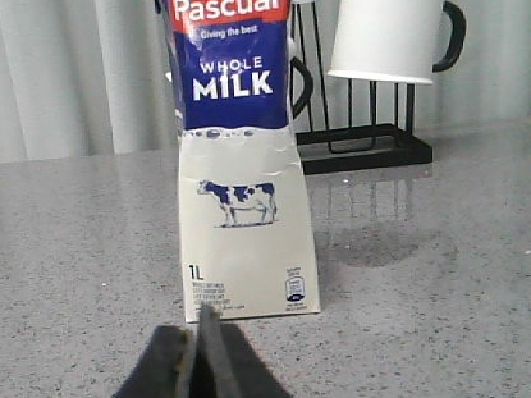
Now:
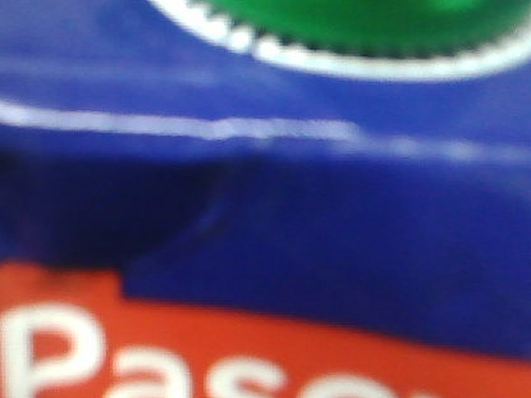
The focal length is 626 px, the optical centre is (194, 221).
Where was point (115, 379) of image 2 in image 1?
[191, 9]
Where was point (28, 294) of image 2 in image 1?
out of view
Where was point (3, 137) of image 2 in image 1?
out of view
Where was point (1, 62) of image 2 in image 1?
out of view
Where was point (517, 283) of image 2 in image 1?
out of view
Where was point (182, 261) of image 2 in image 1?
out of view
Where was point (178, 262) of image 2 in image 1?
out of view
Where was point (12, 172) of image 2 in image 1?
out of view
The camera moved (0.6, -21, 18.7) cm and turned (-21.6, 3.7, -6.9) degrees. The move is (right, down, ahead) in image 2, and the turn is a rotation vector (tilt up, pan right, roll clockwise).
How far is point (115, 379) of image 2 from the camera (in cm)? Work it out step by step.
Match in image 1: (191, 9)
Lens distortion: small
Corrected for the turn = (191, 9) rotated by (21.6, -3.7, 6.9) degrees = (193, -311)
Parallax in y = -311 - 379 = -690 px
Pixels from centre = -311 - 221 = -532 px
Depth = (focal length × move down - pixels from centre × move ahead) / parallax = (626 × (-21) - (-532) × 18.7) / (-690) = (-13146 - (-9948.4)) / (-690) = -3197.6 / (-690) = 4.6 cm
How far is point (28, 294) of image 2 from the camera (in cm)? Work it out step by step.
Match in image 1: out of view, so can't triangulate
Estimated depth ≈ 4.5 cm
